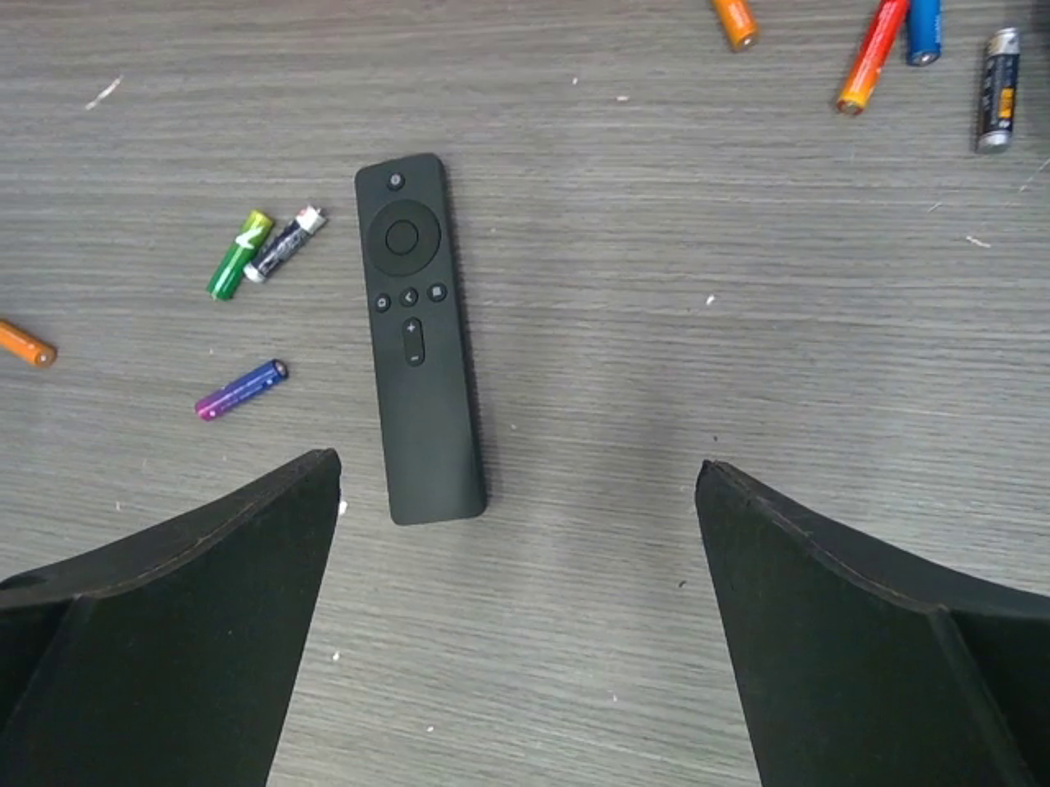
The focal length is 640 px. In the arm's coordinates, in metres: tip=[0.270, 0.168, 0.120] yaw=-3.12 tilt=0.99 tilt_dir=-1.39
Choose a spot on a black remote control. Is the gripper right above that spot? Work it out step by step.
Black remote control: pixel (435, 479)
Spot straight below the gripper: (583, 465)
Offset right in the picture ≈ -0.057 m
Offset up in the picture ≈ -0.006 m
Picture right, in the arm's axes = (cos(yaw), sin(yaw)) = (cos(-3.12), sin(-3.12)) = (-1.000, -0.022)
Picture up, in the arm's axes = (-sin(yaw), cos(yaw)) = (0.022, -1.000)
Move = offset right × picture right + offset up × picture up = -0.057 × (-1.000, -0.022) + (-0.006) × (0.022, -1.000) = (0.057, 0.007) m
Target = tip + move = (0.270, 0.168) + (0.057, 0.007) = (0.327, 0.175) m
Distance to move = √(0.057² + 0.007²) = 0.057 m
Lined up (within 0.02 m)? 0.057 ≥ 0.02, so no
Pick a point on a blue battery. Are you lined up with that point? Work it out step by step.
Blue battery: pixel (927, 40)
Spot straight below the gripper: (583, 465)
Offset right in the picture ≈ 0.126 m
Offset up in the picture ≈ 0.154 m
Picture right, in the arm's axes = (cos(yaw), sin(yaw)) = (cos(-3.12), sin(-3.12)) = (-1.000, -0.022)
Picture up, in the arm's axes = (-sin(yaw), cos(yaw)) = (0.022, -1.000)
Move = offset right × picture right + offset up × picture up = 0.126 × (-1.000, -0.022) + 0.154 × (0.022, -1.000) = (-0.123, -0.157) m
Target = tip + move = (0.270, 0.168) + (-0.123, -0.157) = (0.147, 0.011) m
Distance to move = √((-0.123)² + (-0.157)²) = 0.199 m
Lined up (within 0.02 m)? 0.199 ≥ 0.02, so no
